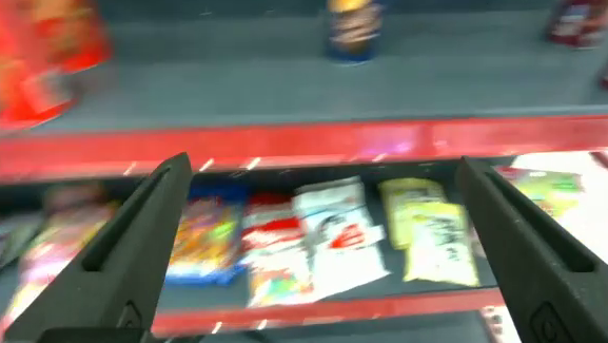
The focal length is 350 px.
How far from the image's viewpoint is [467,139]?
36.6cm

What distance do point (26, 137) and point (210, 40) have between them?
267mm

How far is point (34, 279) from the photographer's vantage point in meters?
0.643

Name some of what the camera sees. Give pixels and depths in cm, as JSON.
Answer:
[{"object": "snack packets", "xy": [321, 240], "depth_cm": 69.0}, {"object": "upright blue can", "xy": [352, 31], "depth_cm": 41.6}, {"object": "shelf", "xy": [311, 145], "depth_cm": 35.7}]

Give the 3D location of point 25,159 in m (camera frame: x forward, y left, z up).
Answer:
(0.342, 0.279, 0.011)

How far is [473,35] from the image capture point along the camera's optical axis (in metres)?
0.519

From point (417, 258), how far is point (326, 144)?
1.426 feet

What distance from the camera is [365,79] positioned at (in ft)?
1.367

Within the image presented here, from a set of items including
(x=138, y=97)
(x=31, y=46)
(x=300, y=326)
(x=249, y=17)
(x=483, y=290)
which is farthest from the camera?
(x=300, y=326)

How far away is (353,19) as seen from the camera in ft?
1.338

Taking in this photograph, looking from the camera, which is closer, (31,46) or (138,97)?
(31,46)

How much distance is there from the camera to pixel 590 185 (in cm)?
66.8

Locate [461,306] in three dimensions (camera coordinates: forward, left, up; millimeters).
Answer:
(677, -311, -268)

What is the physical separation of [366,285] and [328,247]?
0.335 ft

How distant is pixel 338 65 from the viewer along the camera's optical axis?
44.3 centimetres

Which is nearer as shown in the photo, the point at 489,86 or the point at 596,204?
the point at 489,86

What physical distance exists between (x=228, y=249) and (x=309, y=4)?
0.467 metres

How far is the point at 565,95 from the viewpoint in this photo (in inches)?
15.20
